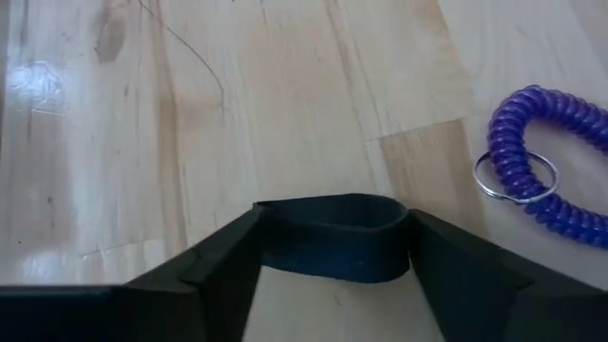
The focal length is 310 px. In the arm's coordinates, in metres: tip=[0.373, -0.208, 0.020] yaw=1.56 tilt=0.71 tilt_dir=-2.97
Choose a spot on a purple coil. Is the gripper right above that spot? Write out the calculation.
Purple coil: pixel (514, 163)
Spot straight below the gripper: (334, 227)
Error right in the picture ≈ 0.059 m
Error up in the picture ≈ 0.017 m
Picture right, in the arm's axes = (cos(yaw), sin(yaw)) = (cos(1.56), sin(1.56)) = (0.011, 1.000)
Picture up, in the arm's axes = (-sin(yaw), cos(yaw)) = (-1.000, 0.011)
Move = error right · picture right + error up · picture up = 0.059 · (0.011, 1.000) + 0.017 · (-1.000, 0.011) = (-0.016, 0.059) m
Target = tip + move = (0.373, -0.208) + (-0.016, 0.059) = (0.357, -0.149) m
Distance to move = √((-0.016)² + 0.059²) = 0.061 m
Lined up (within 0.02 m)? 0.061 ≥ 0.02, so no
